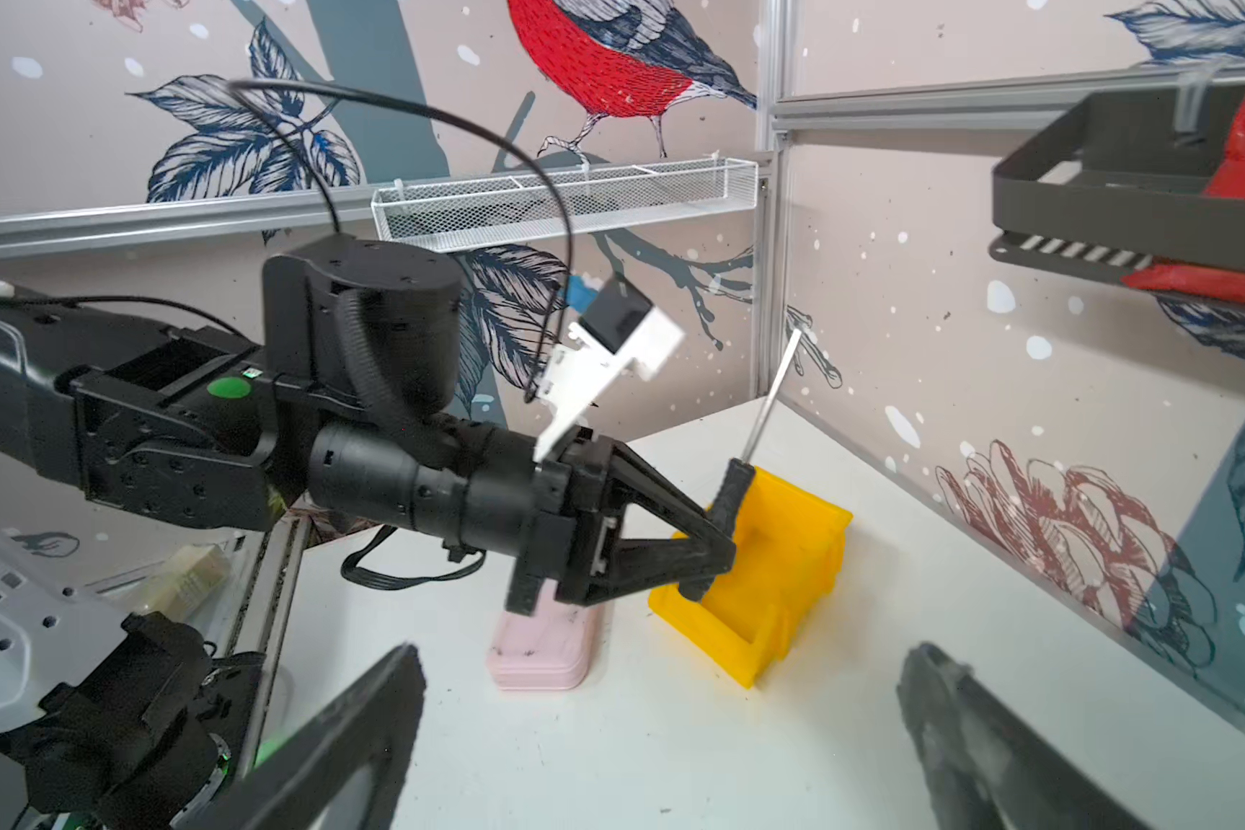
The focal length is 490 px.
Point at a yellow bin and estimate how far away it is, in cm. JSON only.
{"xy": [790, 528], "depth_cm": 53.5}
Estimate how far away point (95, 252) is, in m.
0.474
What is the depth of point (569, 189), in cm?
59.9
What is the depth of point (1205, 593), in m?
0.414
